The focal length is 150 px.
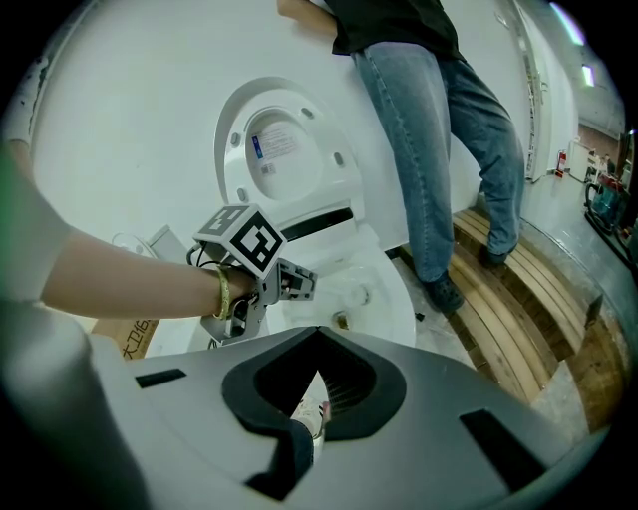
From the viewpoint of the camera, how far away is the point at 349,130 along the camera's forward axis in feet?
1.586

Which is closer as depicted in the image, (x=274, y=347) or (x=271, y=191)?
(x=274, y=347)

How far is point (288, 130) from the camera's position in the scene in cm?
40.5

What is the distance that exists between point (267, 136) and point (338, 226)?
1.240ft

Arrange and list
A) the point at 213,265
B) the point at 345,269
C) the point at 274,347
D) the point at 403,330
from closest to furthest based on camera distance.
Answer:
the point at 274,347
the point at 213,265
the point at 403,330
the point at 345,269

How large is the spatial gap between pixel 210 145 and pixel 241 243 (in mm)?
599

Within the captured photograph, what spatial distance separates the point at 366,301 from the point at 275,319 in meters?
0.303

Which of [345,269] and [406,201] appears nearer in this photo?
[406,201]

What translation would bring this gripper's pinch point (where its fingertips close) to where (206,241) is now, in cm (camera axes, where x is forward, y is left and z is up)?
(3.0, 11.1, 6.6)

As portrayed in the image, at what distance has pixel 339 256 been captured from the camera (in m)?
0.480

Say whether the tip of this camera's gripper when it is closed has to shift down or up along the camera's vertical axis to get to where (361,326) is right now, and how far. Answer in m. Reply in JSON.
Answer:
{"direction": "down", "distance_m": 0.203}

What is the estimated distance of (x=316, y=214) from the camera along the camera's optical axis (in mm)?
471

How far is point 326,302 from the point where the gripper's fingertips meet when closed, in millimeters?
487

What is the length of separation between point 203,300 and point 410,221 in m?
0.566

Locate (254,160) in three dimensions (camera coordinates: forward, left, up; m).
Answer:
(0.413, 0.204, 0.297)

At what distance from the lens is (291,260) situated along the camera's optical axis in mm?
484

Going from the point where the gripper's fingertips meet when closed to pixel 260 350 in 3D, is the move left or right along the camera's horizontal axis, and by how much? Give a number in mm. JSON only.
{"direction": "left", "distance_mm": 24}

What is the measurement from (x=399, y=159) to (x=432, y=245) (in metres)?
0.308

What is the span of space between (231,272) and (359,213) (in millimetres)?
420

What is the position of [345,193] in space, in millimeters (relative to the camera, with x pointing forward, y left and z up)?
(431, -81, 182)

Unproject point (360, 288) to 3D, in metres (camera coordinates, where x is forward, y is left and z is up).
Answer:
(0.523, -0.150, -0.124)

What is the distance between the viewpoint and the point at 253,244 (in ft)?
0.506

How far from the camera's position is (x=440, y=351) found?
0.483m

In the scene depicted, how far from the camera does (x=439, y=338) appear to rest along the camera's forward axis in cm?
51.6

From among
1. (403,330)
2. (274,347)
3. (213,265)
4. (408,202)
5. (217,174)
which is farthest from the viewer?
(408,202)

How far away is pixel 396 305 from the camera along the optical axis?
318 millimetres

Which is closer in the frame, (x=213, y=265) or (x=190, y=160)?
(x=213, y=265)
